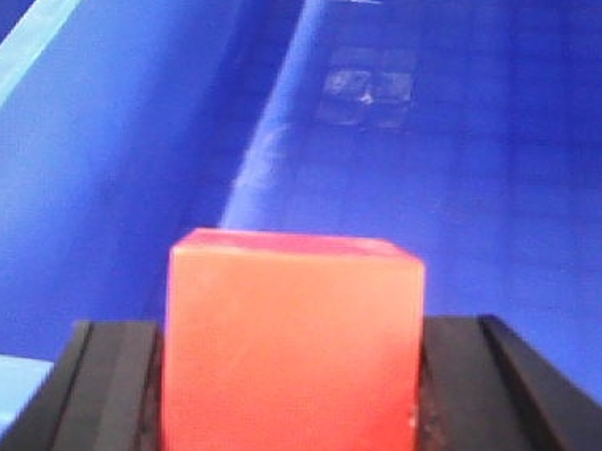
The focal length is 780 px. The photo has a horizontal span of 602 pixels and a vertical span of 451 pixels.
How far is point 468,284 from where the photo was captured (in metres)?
0.40

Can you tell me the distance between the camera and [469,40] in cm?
54.2

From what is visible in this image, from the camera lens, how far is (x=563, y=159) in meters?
0.46

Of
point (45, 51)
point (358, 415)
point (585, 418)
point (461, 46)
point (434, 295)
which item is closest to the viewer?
point (585, 418)

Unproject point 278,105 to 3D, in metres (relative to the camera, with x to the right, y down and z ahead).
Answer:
(-0.015, -0.080, 0.513)

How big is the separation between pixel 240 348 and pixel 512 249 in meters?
0.34

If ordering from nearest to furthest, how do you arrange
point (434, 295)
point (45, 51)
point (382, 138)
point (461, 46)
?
point (45, 51) < point (434, 295) < point (382, 138) < point (461, 46)

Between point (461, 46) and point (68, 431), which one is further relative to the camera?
point (461, 46)

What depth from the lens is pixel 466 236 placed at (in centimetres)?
42.5

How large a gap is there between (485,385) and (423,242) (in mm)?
328

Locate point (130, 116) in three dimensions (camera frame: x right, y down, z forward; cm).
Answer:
(-8.0, -5.2, 36.5)

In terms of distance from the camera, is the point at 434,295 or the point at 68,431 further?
the point at 434,295

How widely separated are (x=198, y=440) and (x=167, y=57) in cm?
32.0

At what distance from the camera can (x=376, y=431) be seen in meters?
0.11

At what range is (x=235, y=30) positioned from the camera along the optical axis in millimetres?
506

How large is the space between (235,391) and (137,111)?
0.933ft

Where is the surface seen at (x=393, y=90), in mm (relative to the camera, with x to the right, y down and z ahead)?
(61, -89, 514)

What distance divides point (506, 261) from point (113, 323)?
0.33 metres

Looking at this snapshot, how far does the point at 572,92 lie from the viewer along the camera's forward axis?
49.9 cm

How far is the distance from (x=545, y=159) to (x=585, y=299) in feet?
0.33

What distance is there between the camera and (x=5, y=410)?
0.19m

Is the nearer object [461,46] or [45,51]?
[45,51]

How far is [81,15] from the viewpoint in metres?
0.31
